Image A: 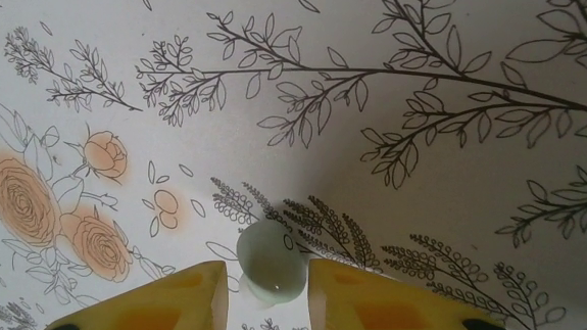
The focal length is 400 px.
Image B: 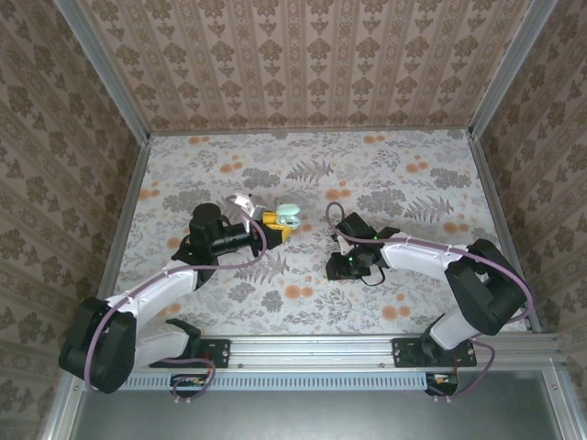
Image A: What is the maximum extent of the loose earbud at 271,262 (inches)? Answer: 0.9 inches
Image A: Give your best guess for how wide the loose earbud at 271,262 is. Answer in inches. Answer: 0.6 inches
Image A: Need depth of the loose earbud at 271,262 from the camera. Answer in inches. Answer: 4.0 inches
